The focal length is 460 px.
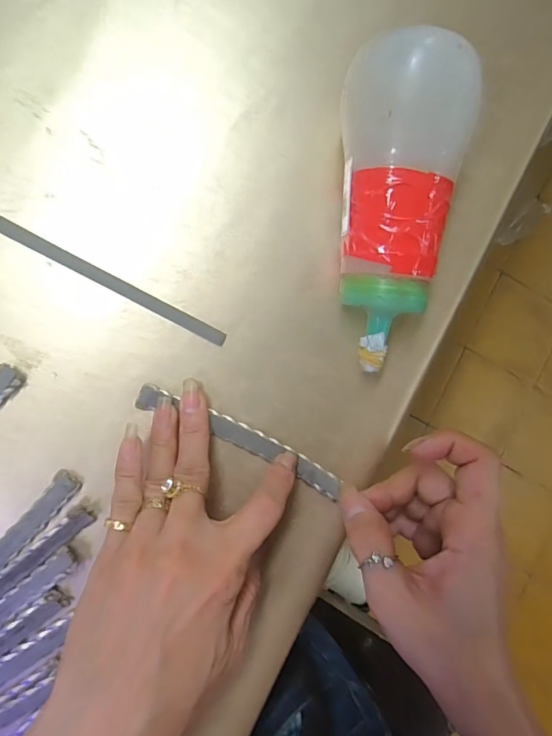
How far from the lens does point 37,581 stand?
0.241 meters

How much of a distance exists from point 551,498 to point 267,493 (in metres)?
1.152

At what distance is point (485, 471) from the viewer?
21.5 cm

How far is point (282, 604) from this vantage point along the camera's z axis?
0.260m

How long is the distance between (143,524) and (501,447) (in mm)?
1069

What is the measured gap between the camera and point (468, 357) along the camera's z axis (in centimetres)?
106.8

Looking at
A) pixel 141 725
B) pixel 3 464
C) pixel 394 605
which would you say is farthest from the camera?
pixel 3 464

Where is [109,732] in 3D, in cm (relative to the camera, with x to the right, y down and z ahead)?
(-6.3, 13.7, 17.4)

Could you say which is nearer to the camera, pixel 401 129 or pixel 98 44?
pixel 401 129

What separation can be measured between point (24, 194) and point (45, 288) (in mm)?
50

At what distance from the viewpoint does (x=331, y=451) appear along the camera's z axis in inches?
10.30

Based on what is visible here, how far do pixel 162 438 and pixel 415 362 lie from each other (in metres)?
0.151

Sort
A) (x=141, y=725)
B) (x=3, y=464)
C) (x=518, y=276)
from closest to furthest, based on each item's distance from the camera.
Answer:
(x=141, y=725) < (x=3, y=464) < (x=518, y=276)

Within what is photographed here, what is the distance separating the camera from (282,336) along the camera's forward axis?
0.851 feet

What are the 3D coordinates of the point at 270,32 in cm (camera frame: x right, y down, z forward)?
(-0.3, -19.0, 25.7)

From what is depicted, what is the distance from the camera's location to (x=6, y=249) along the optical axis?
0.240 metres

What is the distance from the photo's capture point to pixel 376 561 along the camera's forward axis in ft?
0.712

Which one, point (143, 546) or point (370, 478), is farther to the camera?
point (370, 478)

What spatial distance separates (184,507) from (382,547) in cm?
9.8

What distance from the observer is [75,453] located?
0.815 ft

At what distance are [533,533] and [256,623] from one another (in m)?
1.133

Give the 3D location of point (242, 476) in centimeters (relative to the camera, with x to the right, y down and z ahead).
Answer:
(-1.9, 6.1, 25.8)

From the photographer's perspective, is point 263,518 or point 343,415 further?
point 343,415
